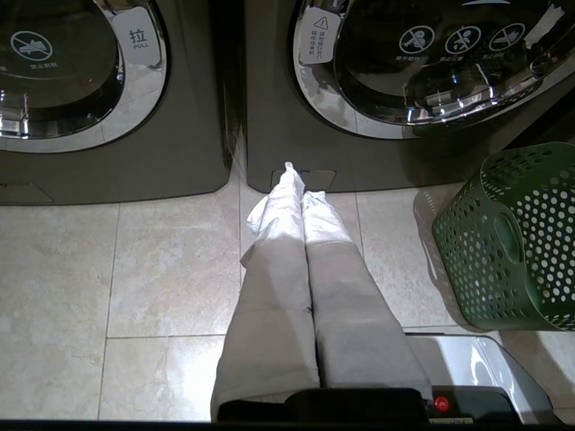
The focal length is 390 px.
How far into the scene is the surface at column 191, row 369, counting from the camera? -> 95 cm
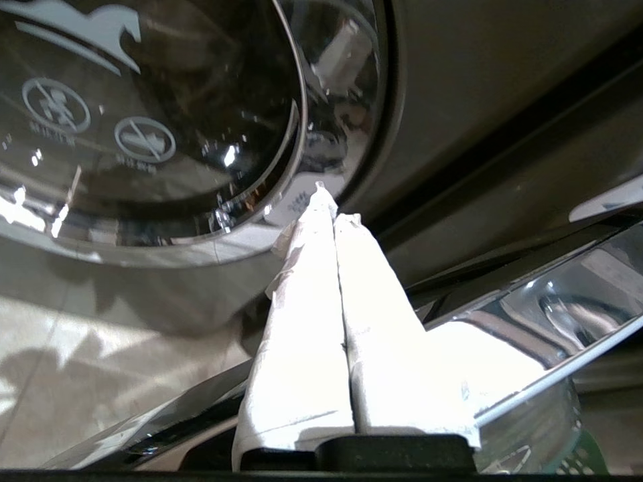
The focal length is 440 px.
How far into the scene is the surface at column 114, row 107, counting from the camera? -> 35 cm
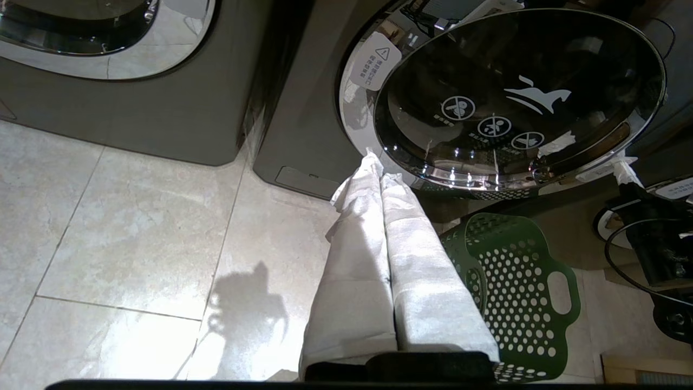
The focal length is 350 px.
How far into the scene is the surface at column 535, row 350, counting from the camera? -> 90 cm
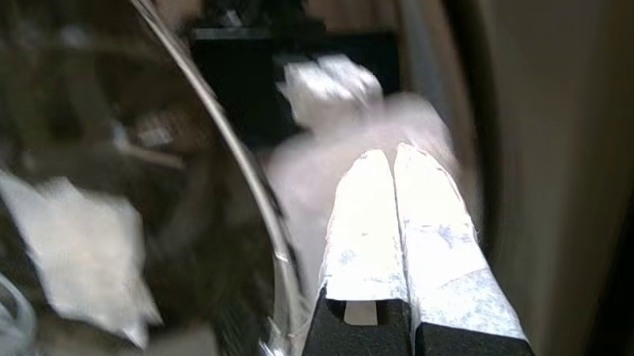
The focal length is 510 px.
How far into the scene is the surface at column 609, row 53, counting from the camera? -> 14 cm
